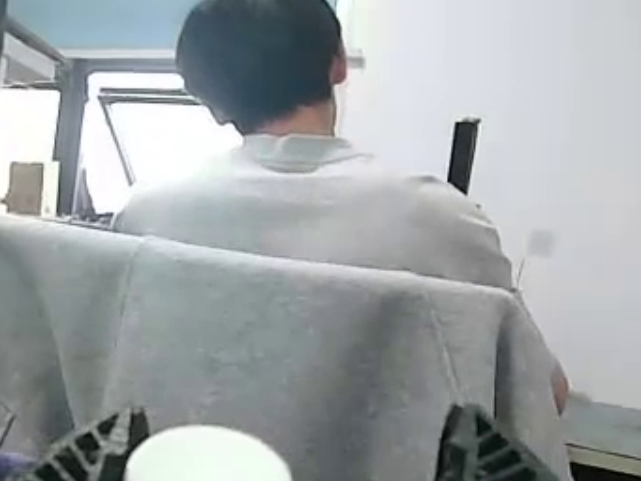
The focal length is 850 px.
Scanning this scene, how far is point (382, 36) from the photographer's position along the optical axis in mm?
1921

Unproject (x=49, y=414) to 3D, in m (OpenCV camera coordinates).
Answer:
(-0.234, 0.150, 0.710)

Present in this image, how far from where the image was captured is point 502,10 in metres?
1.831

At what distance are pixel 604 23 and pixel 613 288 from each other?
0.524m

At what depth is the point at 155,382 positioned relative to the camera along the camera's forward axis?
0.654 metres

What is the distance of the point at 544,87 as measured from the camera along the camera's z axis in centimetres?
179.8

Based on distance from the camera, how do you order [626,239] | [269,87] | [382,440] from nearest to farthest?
[382,440], [269,87], [626,239]

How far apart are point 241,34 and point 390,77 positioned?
3.418ft

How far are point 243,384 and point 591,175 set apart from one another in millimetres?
1298

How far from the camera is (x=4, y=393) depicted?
721 millimetres

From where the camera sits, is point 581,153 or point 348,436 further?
point 581,153

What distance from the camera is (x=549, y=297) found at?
178.5 centimetres

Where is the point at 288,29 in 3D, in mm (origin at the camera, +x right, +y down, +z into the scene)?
(-34, -222, 906)

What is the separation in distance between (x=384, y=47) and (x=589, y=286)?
2.210ft

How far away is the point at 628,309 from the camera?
5.674 ft

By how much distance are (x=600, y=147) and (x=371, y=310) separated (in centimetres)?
127.1

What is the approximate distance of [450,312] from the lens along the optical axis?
618 millimetres

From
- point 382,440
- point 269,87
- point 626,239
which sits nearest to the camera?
point 382,440

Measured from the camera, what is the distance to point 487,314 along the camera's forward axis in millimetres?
619

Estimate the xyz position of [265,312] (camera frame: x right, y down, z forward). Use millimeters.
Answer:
(-41, 54, 635)

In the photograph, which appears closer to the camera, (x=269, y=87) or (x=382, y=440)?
(x=382, y=440)

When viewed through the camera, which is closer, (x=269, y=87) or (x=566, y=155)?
(x=269, y=87)

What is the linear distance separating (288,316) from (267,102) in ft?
1.183
